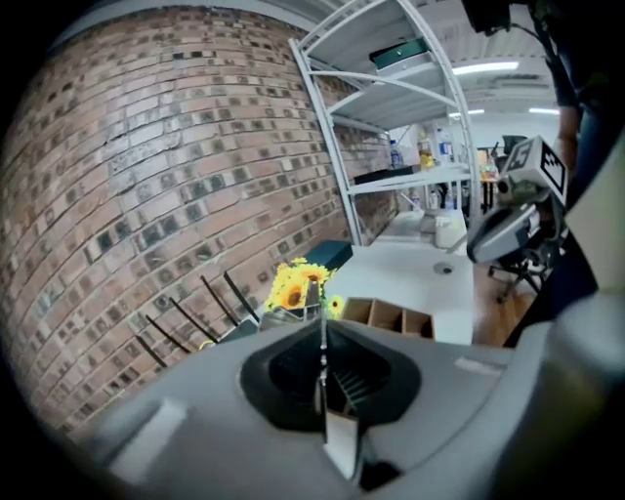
### Point 249,321 is how far from the camera? No need to be exact. Spell it out.
Thirty-nine centimetres

### What's the length of the vector from point 259,269 to point 275,252? No need to be exact. Spell it out.
Nine centimetres

### the compartmented container or point 280,155 nearer to camera
The compartmented container

